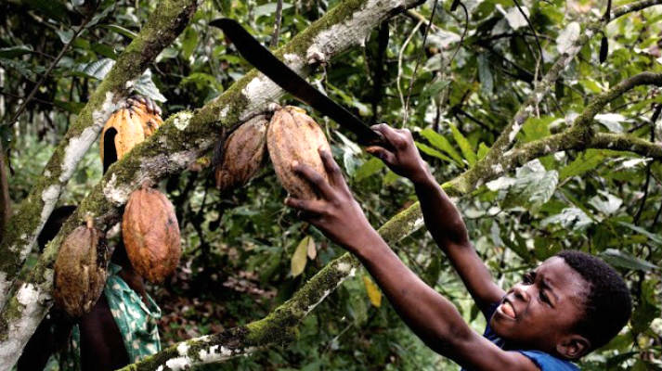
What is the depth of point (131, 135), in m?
1.011
